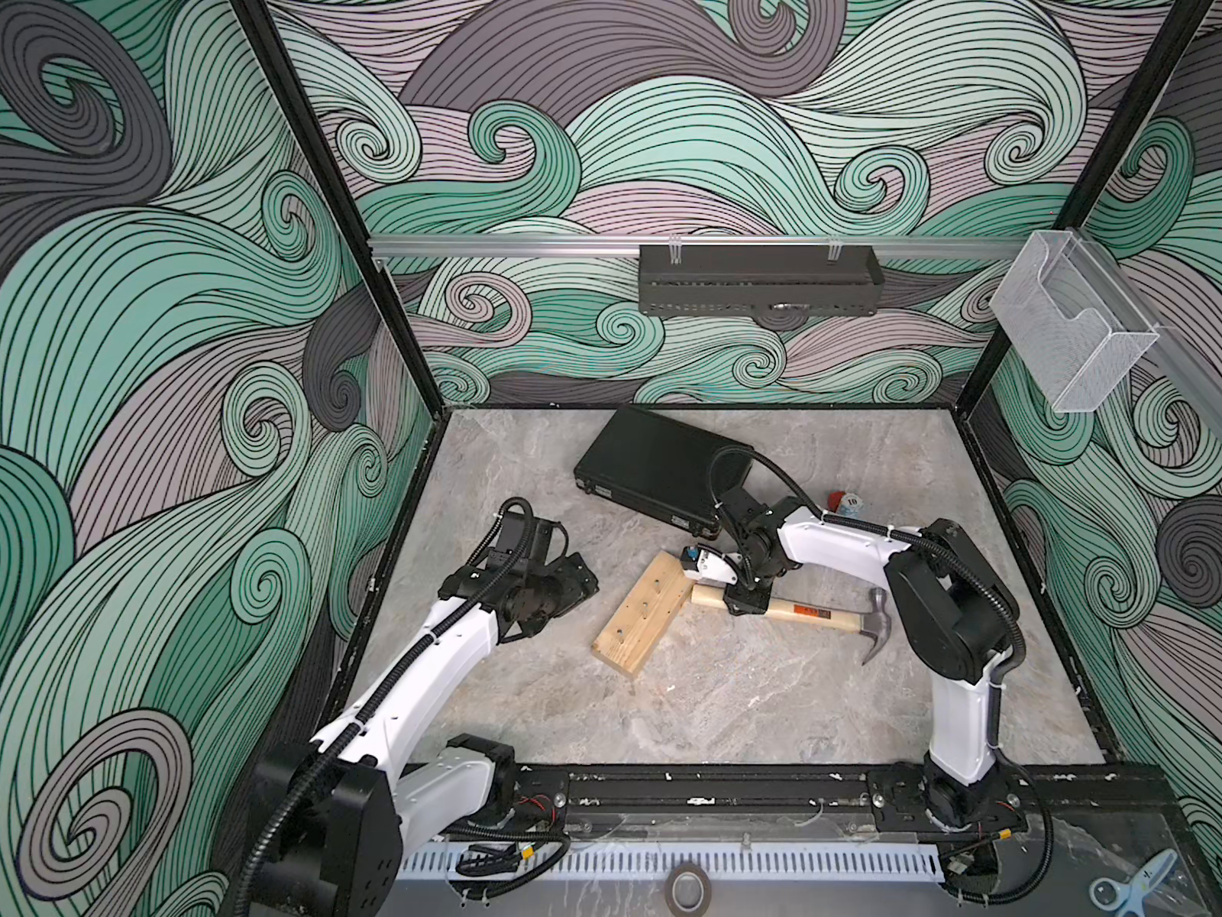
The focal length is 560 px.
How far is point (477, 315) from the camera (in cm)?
110.4
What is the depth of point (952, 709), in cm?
58.5
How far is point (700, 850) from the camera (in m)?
0.713
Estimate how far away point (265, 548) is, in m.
0.766
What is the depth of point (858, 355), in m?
1.189
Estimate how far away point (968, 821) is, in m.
0.670
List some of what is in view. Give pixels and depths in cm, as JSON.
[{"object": "tape roll", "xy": [686, 882], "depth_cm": 68.9}, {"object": "black hard case", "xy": [649, 461], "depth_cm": 129.6}]
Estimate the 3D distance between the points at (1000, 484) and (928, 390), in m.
0.255
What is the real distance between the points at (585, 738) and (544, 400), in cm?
72.2
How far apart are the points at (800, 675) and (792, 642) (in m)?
0.053
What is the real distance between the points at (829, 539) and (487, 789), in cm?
48.2
